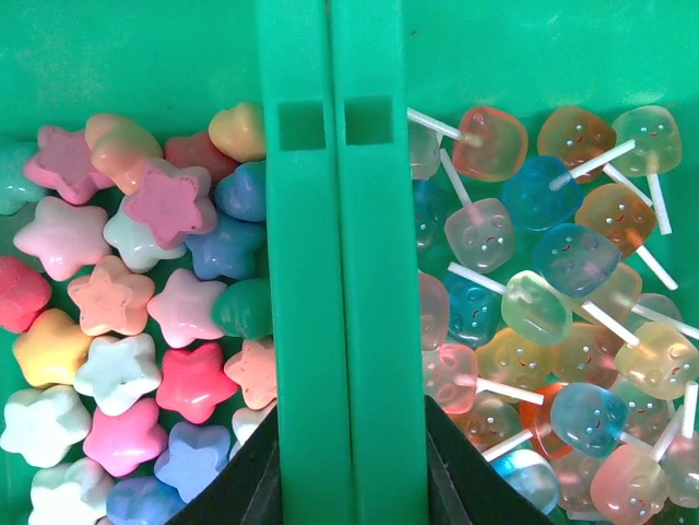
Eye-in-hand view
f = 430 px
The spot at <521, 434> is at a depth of 12.9 centimeters.
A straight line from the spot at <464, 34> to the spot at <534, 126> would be 4.0 centimeters long.
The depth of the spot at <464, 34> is 11.3 centimeters.
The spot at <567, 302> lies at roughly 13.1 centimeters from the camera.
